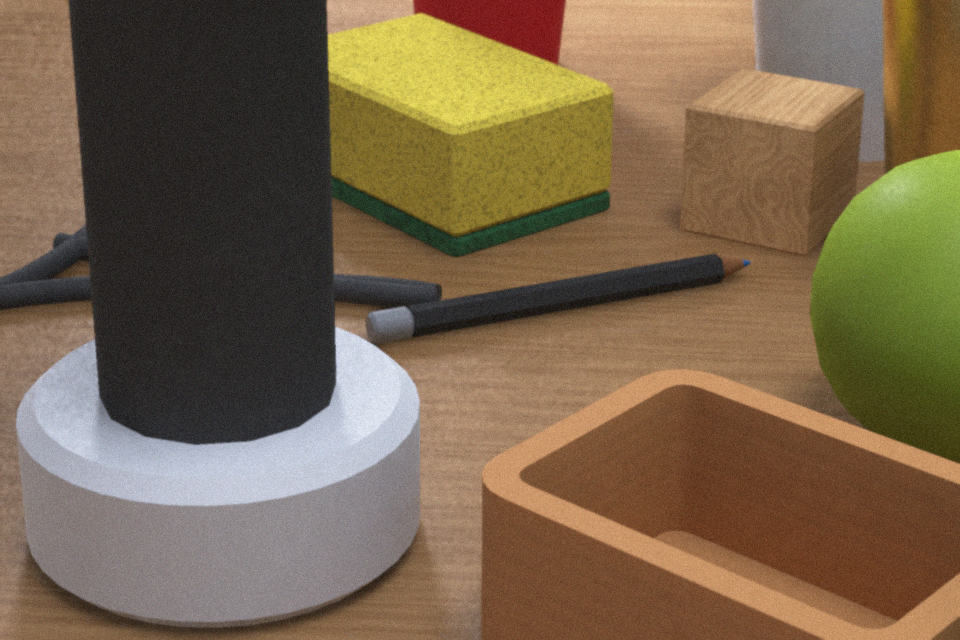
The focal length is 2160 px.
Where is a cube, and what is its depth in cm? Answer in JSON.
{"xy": [770, 160], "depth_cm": 61.0}
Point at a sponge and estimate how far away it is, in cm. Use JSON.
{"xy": [463, 135], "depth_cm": 60.0}
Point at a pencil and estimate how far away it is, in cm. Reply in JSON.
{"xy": [549, 297], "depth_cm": 57.7}
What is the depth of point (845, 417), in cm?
52.8
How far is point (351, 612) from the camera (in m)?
0.448
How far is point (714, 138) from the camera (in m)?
0.616
